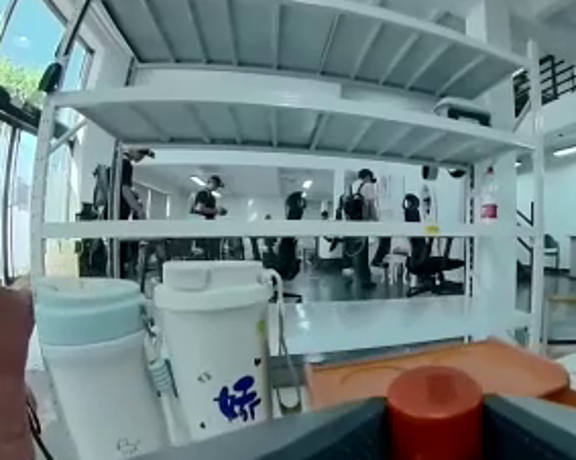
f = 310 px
point <546, 64>/point <420, 1> farther from lens ... Point <546, 64>.
point <422, 265>/point <524, 23> farther from lens ... Point <422, 265>.
point <534, 387>/point <198, 25> farther from lens ... Point <198, 25>.
measured distance point <422, 265> to point <296, 312> ... 5.8 feet.
point <296, 312> range from camera ... 4.8 feet.
est. distance point <534, 387> to point <198, 25> ... 5.2 feet.
point <546, 64> distance from point <524, 23> ... 8.1 feet.
